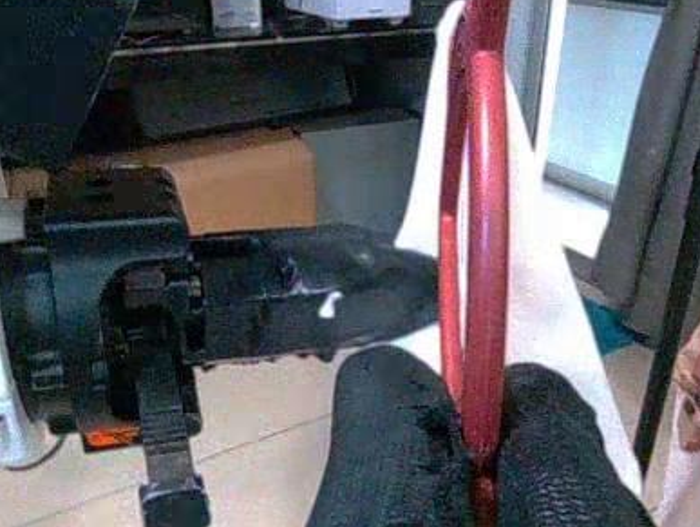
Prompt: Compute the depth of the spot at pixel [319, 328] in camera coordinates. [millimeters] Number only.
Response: 173

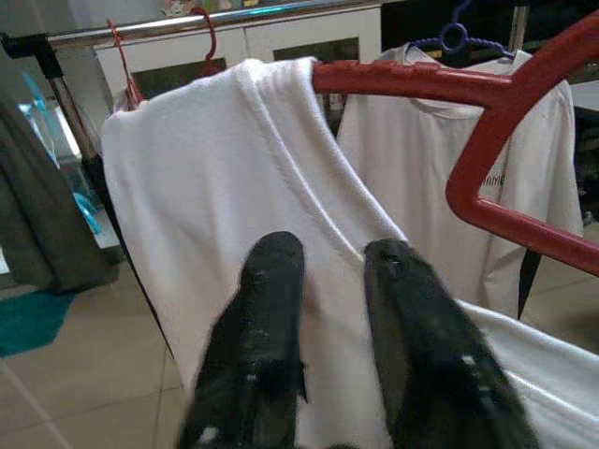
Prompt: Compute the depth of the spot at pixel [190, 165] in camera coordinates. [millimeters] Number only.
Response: 131

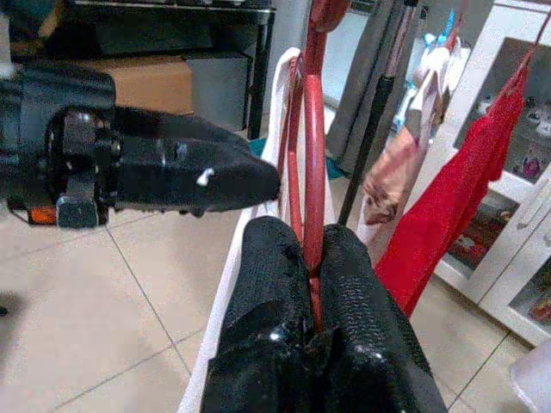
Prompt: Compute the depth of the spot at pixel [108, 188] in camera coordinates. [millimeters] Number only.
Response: 129

